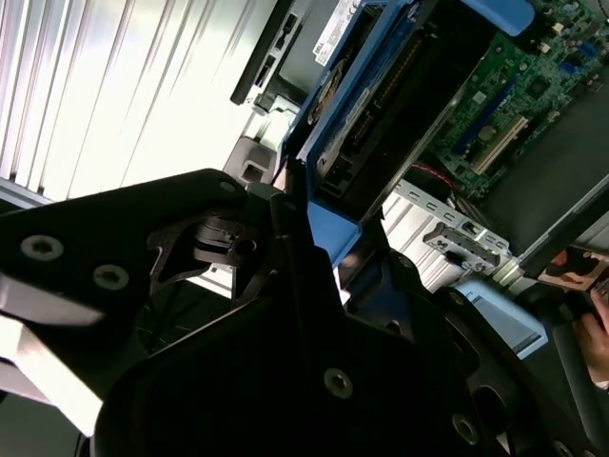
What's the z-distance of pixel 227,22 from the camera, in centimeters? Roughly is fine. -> 43
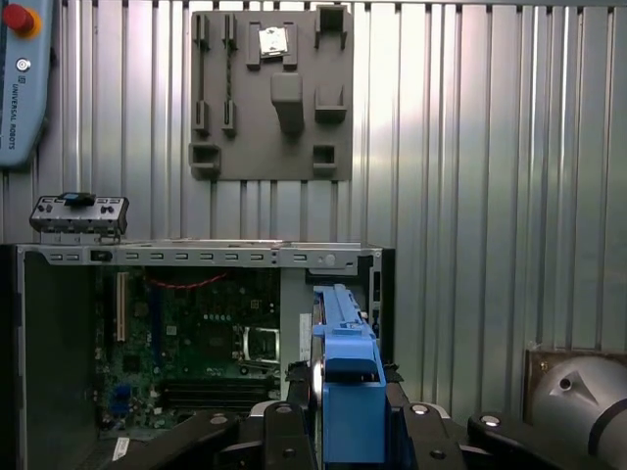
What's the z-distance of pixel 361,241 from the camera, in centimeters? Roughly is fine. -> 51
